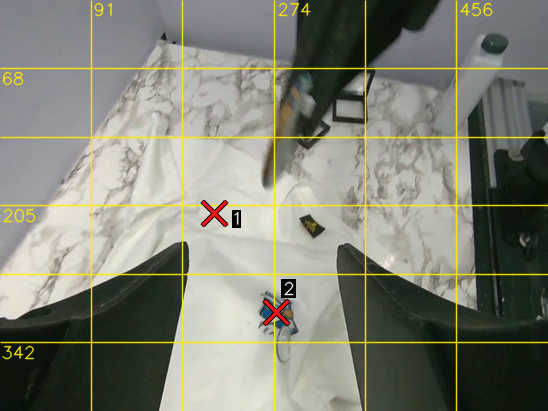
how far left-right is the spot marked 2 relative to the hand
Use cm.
right by 0.7cm
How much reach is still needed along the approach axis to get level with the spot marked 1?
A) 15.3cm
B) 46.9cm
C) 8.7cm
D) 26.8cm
D) 26.8cm
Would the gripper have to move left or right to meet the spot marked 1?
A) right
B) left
B) left
